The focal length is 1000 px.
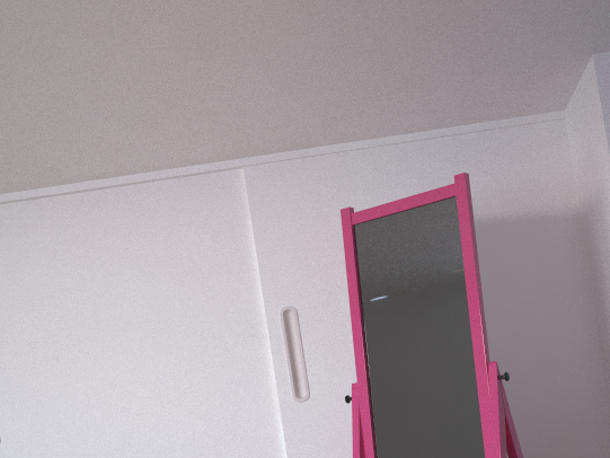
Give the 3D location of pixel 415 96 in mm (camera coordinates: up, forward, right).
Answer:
(443, 3483, 373)

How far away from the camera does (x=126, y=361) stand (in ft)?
11.7

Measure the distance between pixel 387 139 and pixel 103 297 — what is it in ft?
3.89

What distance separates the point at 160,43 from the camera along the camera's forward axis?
2955 millimetres

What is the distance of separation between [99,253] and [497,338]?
1481 mm

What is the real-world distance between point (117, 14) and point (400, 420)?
1.51 meters

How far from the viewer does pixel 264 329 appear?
3.62 meters

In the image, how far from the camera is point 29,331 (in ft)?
11.8

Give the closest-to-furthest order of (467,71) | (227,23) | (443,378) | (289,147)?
(227,23)
(443,378)
(467,71)
(289,147)

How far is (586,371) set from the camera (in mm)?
3612

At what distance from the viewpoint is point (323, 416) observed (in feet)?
11.6

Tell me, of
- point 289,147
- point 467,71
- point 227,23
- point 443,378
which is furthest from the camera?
point 289,147

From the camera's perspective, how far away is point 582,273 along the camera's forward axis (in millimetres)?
3672

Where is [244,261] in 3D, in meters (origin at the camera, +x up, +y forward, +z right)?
(-0.12, 3.66, -0.22)

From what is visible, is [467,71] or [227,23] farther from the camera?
[467,71]

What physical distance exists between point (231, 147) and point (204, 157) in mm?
112

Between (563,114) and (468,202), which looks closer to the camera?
(468,202)

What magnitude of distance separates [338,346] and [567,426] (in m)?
0.87

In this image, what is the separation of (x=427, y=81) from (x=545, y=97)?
1.65ft

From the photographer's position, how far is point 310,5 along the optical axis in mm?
2911

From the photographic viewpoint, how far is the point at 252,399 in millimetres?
3571

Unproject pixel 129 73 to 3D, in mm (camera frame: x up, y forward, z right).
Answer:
(462, 3068, -530)
